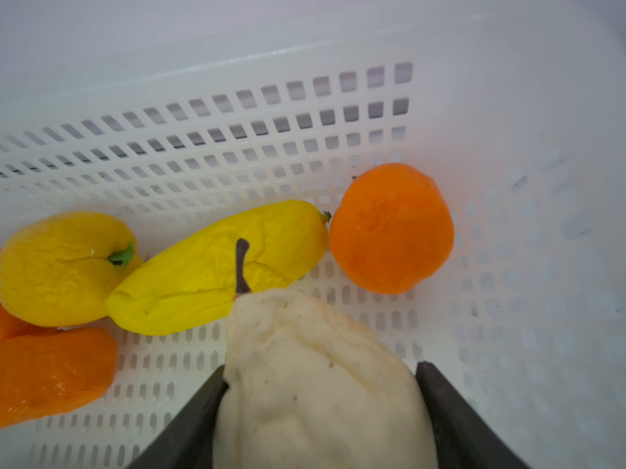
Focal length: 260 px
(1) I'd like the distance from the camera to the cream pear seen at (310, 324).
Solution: I'd estimate 8.3 centimeters.
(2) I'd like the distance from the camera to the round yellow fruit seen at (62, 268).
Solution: I'd estimate 13.9 centimeters.
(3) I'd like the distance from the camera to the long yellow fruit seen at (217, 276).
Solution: I'd estimate 13.3 centimeters.
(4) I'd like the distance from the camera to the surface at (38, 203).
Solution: I'd estimate 17.0 centimeters.
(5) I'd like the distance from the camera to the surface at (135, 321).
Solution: I'd estimate 14.2 centimeters.
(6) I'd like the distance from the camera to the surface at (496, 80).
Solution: I'd estimate 8.9 centimeters.
